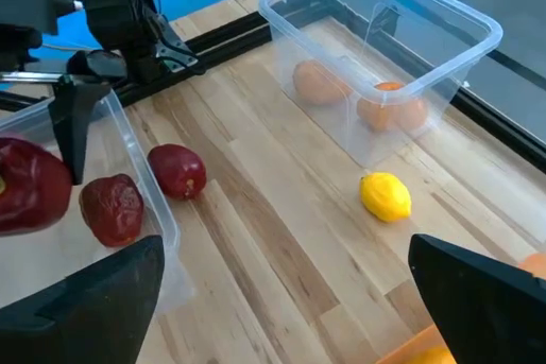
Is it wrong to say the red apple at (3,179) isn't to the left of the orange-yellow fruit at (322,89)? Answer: yes
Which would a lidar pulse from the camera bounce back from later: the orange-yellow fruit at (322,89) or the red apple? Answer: the orange-yellow fruit
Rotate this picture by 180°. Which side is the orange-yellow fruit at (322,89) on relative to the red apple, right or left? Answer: left
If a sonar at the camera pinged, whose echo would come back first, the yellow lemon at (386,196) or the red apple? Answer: the red apple
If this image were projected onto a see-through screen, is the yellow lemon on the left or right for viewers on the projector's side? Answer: right
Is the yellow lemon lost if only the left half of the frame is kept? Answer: yes
